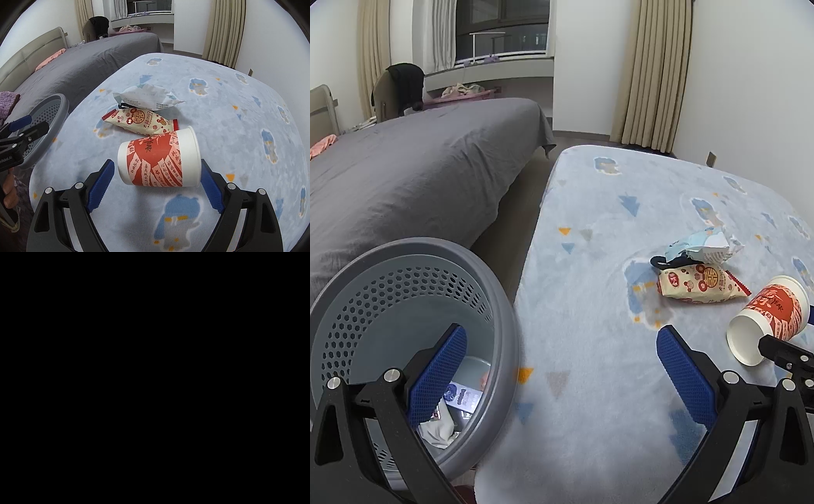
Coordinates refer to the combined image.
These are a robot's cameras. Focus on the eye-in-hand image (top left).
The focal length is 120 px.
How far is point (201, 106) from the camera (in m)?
0.232
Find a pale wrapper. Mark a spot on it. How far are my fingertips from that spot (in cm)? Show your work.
Where the fingertips would meet: pixel (156, 165), depth ≈ 12.9 cm
Pale wrapper: pixel (147, 95), depth ≈ 16.7 cm
Forward = object depth - fingertip depth = 16.7 - 12.9 = 3.8 cm
Right of the fingertips ≈ -1.3 cm
Down from the fingertips ≈ -9.0 cm
Distance = √(forward² + right² + down²) = √(3.8² + (-1.3)² + (-9.0)²) = 9.9 cm
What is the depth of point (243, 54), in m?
0.949
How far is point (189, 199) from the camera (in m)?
0.133
